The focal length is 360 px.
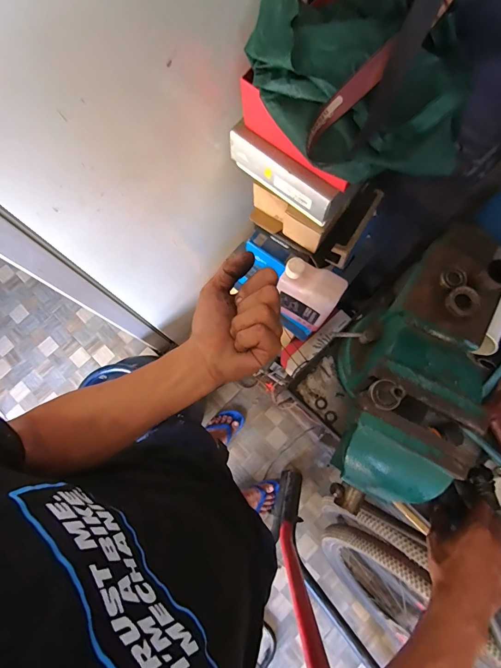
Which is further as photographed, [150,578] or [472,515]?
[472,515]

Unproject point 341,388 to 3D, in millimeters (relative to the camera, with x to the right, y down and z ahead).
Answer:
(144, 86, 568)

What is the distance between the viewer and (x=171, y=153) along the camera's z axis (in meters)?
0.547

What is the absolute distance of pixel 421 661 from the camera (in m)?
0.360

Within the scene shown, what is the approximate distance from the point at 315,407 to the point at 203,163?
18.00 inches

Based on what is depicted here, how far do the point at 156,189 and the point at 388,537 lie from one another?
899mm

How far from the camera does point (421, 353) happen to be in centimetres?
39.6

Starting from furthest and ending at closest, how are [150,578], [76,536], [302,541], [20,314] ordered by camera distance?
[20,314] → [302,541] → [150,578] → [76,536]

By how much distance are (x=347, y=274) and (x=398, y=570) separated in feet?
2.337

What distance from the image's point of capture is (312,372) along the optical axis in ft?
1.891

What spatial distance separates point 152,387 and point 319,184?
388 millimetres

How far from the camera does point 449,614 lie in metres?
0.374

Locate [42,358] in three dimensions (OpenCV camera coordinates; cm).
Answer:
(-86.4, 10.3, 149.3)

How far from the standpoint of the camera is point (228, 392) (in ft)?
4.697

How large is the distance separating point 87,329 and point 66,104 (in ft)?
4.133

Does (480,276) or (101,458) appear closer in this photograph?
(101,458)

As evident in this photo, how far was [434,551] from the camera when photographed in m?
0.436

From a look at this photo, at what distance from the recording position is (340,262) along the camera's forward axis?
78.1 centimetres

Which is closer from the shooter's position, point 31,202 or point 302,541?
point 31,202

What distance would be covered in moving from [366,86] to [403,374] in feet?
1.075

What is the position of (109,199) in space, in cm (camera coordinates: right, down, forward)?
(-20.2, -19.4, 51.5)

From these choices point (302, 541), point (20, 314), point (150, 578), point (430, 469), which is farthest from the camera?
point (20, 314)

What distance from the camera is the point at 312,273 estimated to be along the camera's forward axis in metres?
0.691
